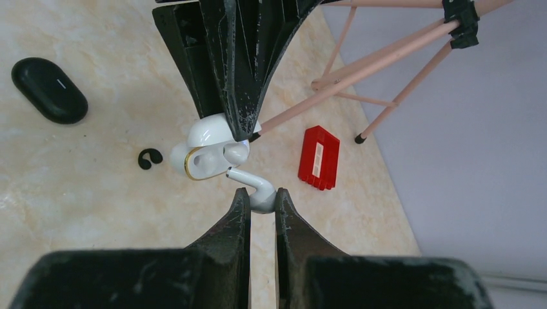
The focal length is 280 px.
Q: Which of point 167,80 and point 342,94 is the camera farther from?
A. point 167,80
B. point 342,94
A: B
Q: Find the distance between point 59,27 and the camera.
A. 6.6 centimetres
B. 13.7 centimetres
C. 28.8 centimetres
D. 60.4 centimetres
A: C
Q: Please estimate how far point 47,271 lies from point 331,26.
A. 157.3 centimetres
B. 72.5 centimetres
C. 15.4 centimetres
D. 33.4 centimetres
A: B
Q: Depth ordering question: point 525,278 in front of point 167,218 relative to the camera?
A. Yes
B. No
A: B
Q: the camera and point 331,26 more than 100 centimetres apart?
A. Yes
B. No
A: B
Q: I want to know how far point 47,271 is from the camera.
A. 1.9 centimetres
B. 3.2 centimetres
A: B
